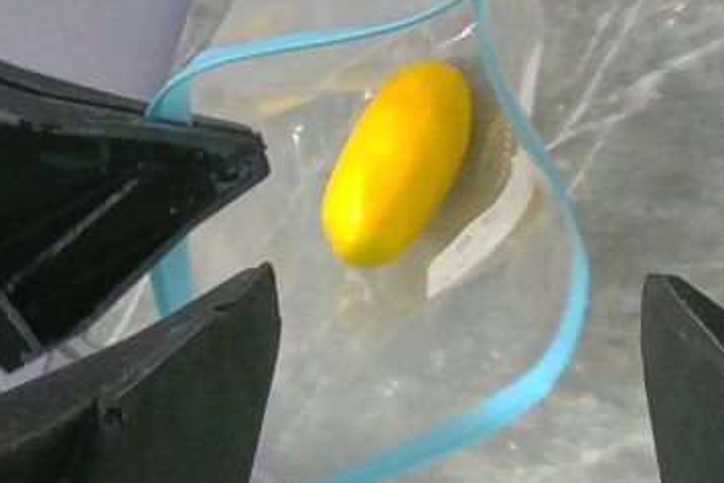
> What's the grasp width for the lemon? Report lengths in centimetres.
5.3cm
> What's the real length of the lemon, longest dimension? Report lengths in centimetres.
11.1cm
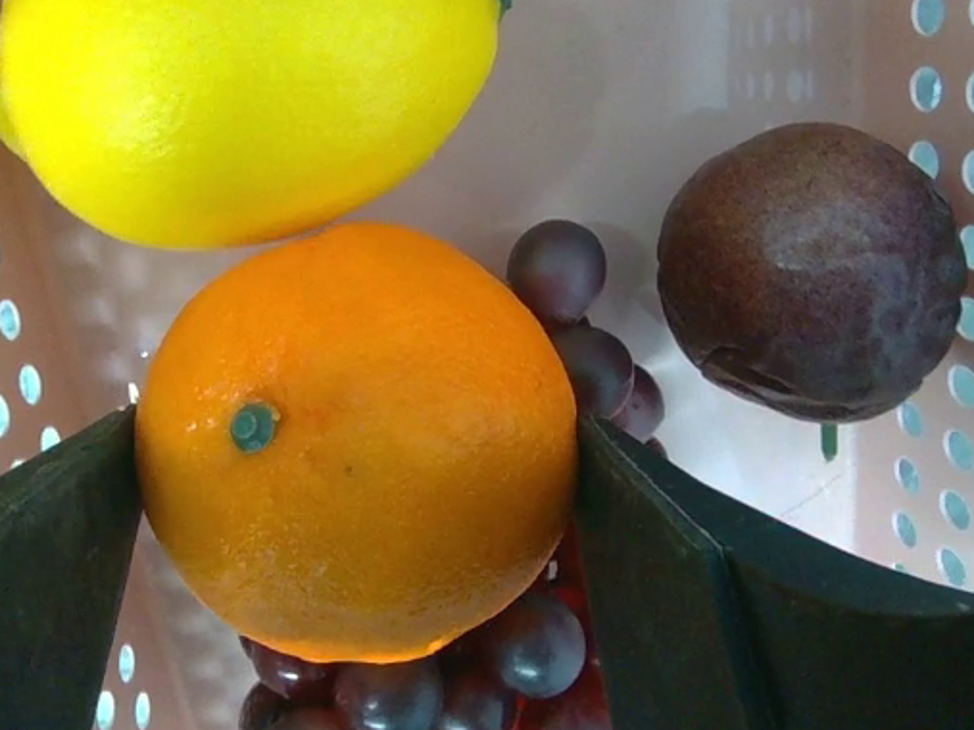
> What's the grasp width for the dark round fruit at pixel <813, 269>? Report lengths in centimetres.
5.5cm
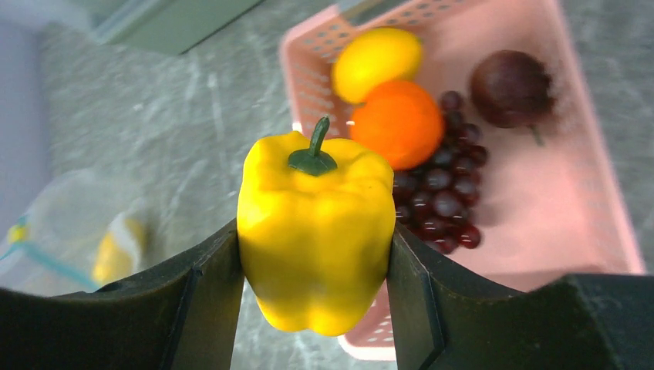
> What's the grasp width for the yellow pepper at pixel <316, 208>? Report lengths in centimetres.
5.7cm
